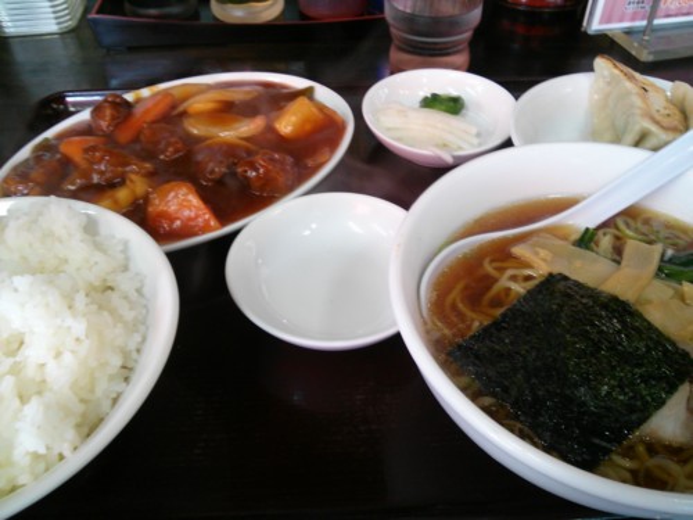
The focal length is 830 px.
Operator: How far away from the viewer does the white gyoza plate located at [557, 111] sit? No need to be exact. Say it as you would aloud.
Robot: five hundred sixty-seven millimetres
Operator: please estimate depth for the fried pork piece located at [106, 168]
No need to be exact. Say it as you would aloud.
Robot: five hundred five millimetres
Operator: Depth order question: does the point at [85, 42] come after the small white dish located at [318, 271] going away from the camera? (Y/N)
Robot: Y
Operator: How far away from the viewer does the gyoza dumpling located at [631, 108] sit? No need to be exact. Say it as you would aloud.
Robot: five hundred twenty-one millimetres
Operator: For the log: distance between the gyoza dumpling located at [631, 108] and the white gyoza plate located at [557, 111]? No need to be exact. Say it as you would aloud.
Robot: fifty-eight millimetres
